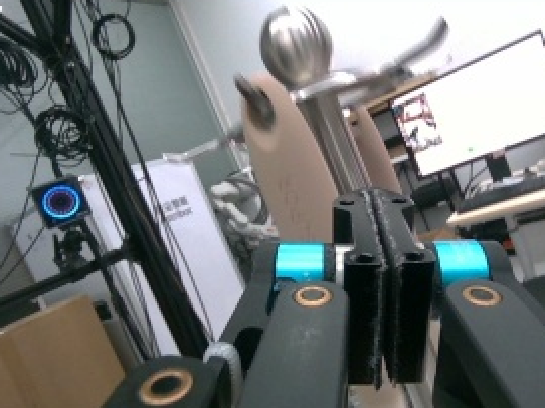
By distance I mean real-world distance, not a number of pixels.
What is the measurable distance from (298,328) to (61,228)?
4.646 ft

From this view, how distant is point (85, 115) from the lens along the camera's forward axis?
56.82 inches

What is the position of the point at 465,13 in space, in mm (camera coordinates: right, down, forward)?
(1154, -1144, 2501)

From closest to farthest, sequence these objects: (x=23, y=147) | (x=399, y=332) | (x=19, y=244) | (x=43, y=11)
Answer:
(x=399, y=332) < (x=43, y=11) < (x=19, y=244) < (x=23, y=147)

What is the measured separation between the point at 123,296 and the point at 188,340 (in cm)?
28.4

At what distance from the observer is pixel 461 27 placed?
2.54 metres

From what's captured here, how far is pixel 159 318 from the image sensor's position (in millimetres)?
1661

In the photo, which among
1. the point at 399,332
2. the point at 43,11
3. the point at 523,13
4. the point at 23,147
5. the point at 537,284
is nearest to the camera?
the point at 399,332

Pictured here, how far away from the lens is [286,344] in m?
0.06

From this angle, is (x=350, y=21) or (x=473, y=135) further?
(x=350, y=21)

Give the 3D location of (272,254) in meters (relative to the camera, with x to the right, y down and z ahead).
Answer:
(0.000, 0.010, 0.087)

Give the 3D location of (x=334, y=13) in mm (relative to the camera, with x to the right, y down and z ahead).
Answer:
(437, -1322, 3007)

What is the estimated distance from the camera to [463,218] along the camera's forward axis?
4.764 ft

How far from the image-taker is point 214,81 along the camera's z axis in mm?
3751

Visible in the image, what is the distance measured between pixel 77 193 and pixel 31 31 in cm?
68.7

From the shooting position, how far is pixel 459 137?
1.62 metres

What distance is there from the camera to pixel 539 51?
4.566ft

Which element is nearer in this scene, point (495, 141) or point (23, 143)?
point (495, 141)

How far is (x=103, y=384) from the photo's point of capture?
2.05m

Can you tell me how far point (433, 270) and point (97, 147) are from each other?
1528mm

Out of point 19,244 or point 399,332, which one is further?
point 19,244

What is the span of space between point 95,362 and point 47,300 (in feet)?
1.32

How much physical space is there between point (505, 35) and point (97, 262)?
2424 mm
